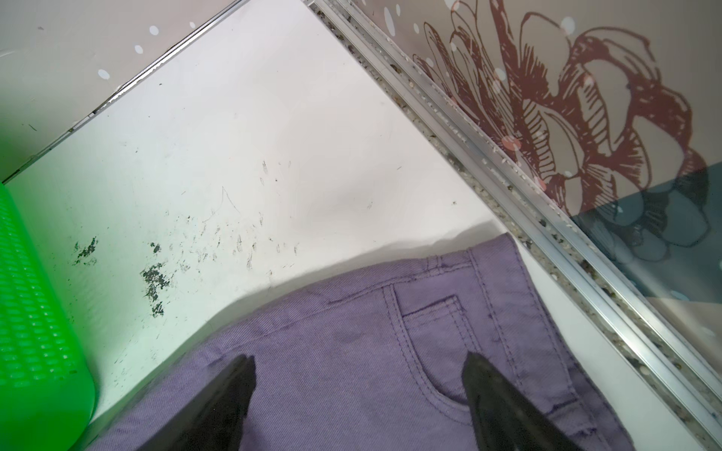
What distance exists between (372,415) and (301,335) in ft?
0.24

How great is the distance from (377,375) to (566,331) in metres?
0.14

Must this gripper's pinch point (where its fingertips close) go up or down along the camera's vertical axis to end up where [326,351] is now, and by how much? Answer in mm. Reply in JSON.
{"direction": "down", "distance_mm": 42}

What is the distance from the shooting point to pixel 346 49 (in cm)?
27.2

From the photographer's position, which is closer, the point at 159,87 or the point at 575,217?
the point at 575,217

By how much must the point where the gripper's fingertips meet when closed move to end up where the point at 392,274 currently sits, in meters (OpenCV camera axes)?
(0.026, -0.013, 0.102)

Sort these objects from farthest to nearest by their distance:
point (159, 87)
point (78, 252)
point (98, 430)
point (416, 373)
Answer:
point (159, 87), point (78, 252), point (98, 430), point (416, 373)

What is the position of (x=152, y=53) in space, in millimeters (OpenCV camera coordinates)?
(-263, -203, 323)

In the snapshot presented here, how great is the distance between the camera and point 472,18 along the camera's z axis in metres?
0.20

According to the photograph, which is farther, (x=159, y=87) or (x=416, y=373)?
(x=159, y=87)

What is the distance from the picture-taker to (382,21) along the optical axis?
31.1cm

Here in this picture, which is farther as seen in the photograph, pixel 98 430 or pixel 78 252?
pixel 78 252

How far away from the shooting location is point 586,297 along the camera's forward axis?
0.689ft

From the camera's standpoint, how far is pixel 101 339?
0.23 m

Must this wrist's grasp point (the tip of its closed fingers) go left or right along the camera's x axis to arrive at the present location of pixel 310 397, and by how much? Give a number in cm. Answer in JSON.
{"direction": "left", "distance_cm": 3.7}

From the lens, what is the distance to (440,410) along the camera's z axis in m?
0.18

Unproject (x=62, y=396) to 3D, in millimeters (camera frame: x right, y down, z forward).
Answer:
(-230, 126, 197)

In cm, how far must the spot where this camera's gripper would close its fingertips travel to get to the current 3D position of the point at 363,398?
11.4

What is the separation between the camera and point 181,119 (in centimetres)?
28.0

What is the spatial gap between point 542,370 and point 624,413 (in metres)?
0.07

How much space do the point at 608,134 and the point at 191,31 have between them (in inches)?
17.88

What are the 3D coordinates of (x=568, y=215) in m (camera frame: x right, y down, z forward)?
(0.206, -0.007, 0.248)

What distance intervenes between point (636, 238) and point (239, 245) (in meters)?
0.33

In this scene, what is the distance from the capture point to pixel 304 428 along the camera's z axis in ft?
0.62

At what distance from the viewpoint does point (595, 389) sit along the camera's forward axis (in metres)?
0.17

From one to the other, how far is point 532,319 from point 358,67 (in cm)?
26.2

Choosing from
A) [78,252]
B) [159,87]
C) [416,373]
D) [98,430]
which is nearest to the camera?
[416,373]
